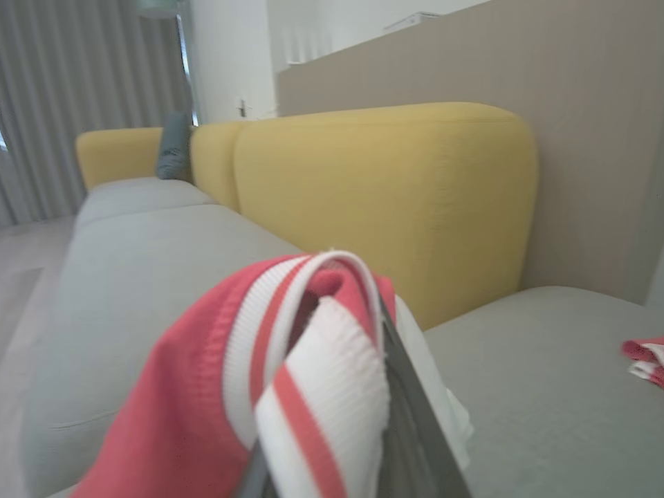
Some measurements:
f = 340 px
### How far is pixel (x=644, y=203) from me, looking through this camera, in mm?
roughly 526 millimeters

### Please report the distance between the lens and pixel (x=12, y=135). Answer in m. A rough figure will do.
roughly 2.65 meters

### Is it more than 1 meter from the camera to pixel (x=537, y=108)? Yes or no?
no

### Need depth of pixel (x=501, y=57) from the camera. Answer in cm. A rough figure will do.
roughly 69 centimeters

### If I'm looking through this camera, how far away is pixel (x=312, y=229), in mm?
roughly 920 millimeters

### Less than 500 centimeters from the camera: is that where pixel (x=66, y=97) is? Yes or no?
yes

